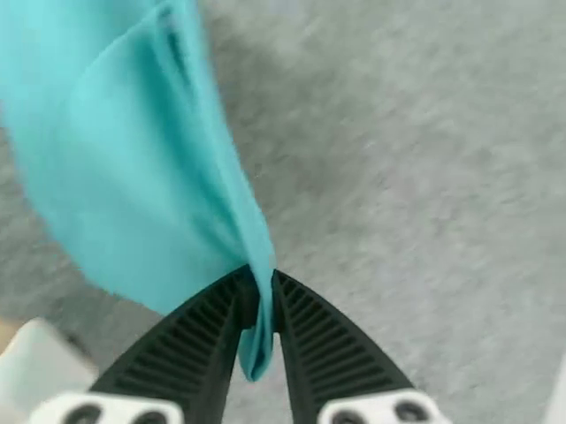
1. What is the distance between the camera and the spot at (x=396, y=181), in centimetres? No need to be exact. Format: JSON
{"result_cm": 29}
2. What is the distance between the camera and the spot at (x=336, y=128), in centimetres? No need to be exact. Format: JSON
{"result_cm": 26}
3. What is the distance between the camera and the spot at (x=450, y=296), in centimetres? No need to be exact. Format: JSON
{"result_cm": 33}
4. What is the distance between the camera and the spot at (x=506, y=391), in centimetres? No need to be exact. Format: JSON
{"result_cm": 38}
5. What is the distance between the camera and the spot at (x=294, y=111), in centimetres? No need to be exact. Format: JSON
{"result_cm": 24}
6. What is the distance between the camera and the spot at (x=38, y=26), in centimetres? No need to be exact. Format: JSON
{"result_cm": 16}
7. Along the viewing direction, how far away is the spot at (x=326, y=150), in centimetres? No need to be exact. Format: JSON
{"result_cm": 26}
